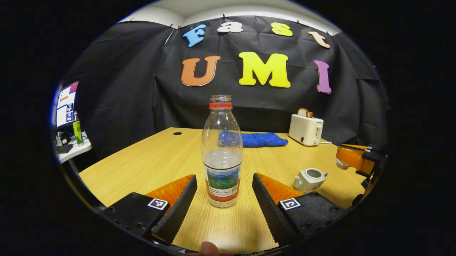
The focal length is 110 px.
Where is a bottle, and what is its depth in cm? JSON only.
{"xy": [222, 137], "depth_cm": 13.0}
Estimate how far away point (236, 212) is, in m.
0.15
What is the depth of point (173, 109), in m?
0.72
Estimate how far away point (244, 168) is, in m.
0.31
